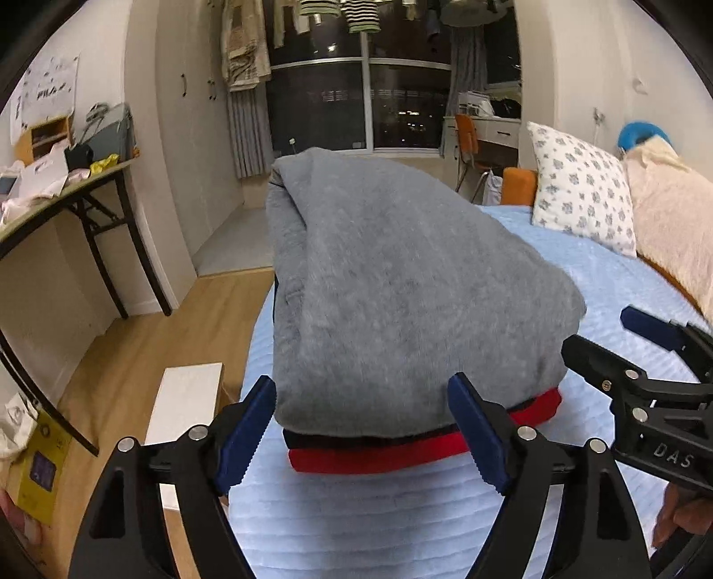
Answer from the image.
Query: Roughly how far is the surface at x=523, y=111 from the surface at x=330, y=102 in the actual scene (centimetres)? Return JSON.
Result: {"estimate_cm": 164.8}
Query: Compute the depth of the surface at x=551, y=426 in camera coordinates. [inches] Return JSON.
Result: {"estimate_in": 7.8}
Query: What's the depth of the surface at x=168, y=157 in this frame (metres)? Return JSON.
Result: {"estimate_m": 1.118}
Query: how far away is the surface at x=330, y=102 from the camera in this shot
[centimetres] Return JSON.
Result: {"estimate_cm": 194.2}
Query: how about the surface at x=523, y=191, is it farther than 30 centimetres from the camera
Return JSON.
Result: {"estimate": true}
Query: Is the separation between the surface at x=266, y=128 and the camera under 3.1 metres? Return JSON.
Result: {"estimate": true}
